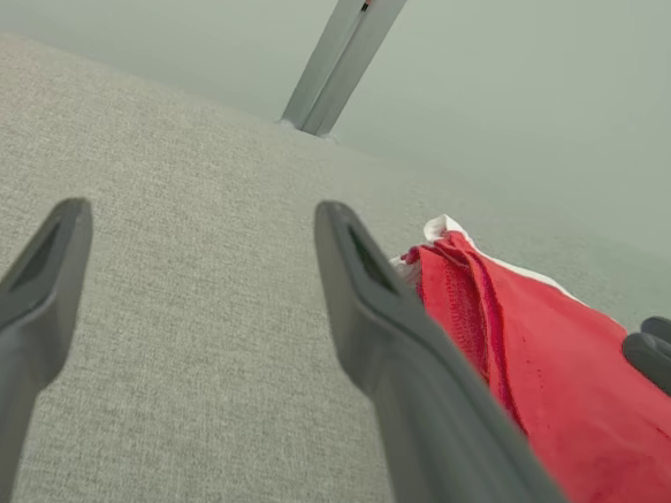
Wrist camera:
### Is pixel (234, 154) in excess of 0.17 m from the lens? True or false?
True.

